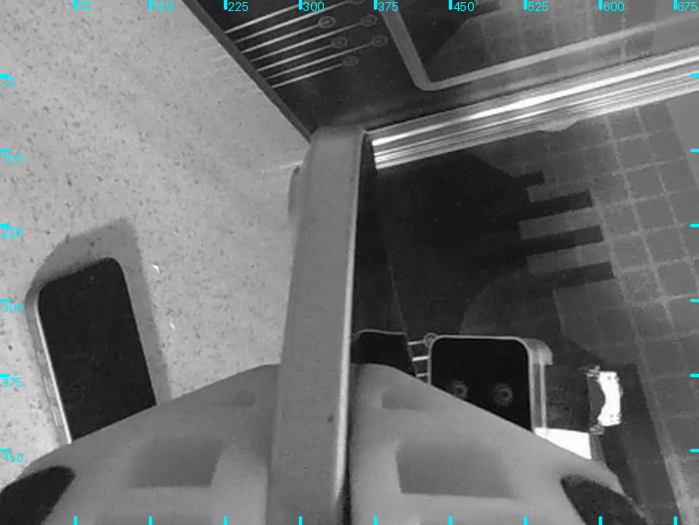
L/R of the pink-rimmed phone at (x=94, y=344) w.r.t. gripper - left
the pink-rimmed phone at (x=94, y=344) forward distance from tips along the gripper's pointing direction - 0.184 meters
